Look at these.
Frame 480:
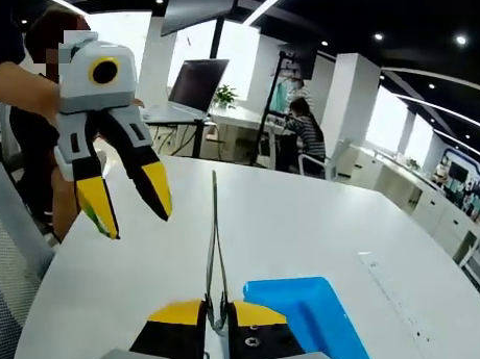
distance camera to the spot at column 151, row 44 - 3.5m
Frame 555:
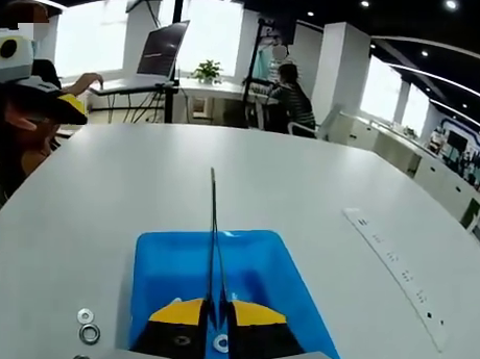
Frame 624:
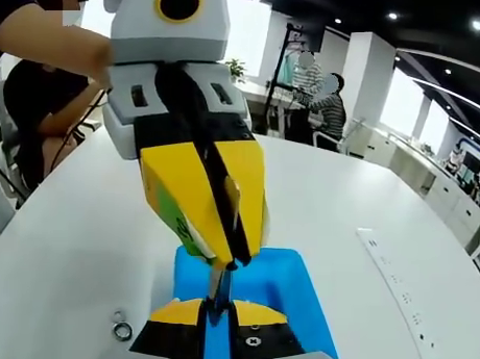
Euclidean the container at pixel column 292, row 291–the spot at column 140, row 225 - 0.2m
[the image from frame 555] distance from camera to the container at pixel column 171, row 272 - 0.2m
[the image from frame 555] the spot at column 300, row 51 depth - 3.9m
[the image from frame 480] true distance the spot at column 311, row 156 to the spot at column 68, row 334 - 2.2m
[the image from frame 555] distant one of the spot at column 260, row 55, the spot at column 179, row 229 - the spot at column 260, row 55
